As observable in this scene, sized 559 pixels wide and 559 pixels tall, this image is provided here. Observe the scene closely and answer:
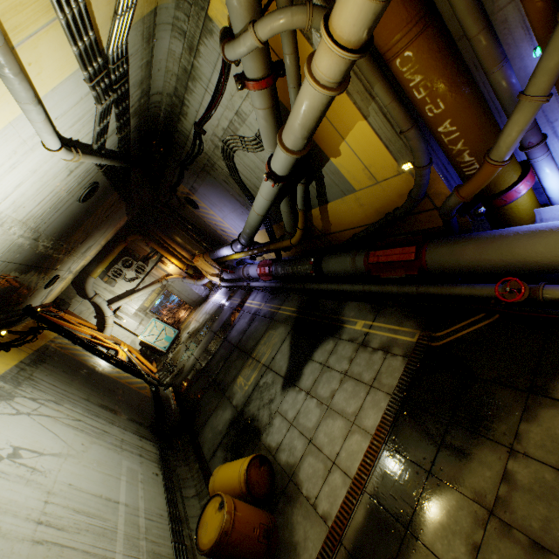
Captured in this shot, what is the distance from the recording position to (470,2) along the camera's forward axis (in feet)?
10.6

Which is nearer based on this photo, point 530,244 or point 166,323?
point 530,244

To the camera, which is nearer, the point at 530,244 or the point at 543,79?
the point at 543,79

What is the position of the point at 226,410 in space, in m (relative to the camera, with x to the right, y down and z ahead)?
(-1.64, 4.07, 8.65)

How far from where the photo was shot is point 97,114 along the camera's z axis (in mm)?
5766

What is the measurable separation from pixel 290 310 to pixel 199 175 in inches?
246

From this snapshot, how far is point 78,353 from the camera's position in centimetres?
1136

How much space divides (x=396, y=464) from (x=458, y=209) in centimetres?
438

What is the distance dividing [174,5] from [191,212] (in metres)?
10.4

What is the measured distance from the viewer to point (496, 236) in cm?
446

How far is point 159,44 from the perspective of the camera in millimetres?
5945

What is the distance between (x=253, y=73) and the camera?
4.70 meters

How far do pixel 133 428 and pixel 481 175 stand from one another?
1047 cm

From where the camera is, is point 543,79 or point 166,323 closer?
point 543,79

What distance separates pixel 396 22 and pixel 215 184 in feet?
26.9

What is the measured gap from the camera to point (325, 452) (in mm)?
5203

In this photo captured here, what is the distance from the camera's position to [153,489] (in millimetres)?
6402

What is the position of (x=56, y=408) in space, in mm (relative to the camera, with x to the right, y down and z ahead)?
(-5564, 3212, 6969)

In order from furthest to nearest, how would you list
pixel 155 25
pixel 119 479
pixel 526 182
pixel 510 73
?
pixel 119 479
pixel 155 25
pixel 526 182
pixel 510 73

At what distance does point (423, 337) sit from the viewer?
17.0 feet

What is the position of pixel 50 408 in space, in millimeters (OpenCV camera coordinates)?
(-5588, 3140, 6812)

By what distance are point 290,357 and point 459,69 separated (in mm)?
6880

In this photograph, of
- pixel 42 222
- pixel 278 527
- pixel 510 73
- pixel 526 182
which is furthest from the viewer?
pixel 42 222
